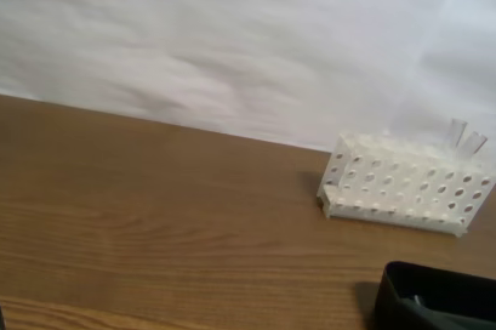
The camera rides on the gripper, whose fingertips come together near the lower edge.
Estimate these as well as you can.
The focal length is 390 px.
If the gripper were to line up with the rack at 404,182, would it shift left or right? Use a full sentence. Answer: Relative to the gripper, the rack at 404,182 is on the right.
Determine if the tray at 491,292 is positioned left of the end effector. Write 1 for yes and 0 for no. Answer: 0
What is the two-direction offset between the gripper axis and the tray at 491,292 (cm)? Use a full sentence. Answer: To center the tray at 491,292 on the tool axis, the gripper moves 25.5 centimetres right and 17.3 centimetres down.
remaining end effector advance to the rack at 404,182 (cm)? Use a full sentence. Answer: Looking down the gripper's axis, the fingertips are behind the rack at 404,182 by 35.3 centimetres.
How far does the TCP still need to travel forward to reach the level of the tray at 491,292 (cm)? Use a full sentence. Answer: Ignoring sideways offset, the tray at 491,292 is ahead of the fingertips along the tool axis by 21.1 centimetres.
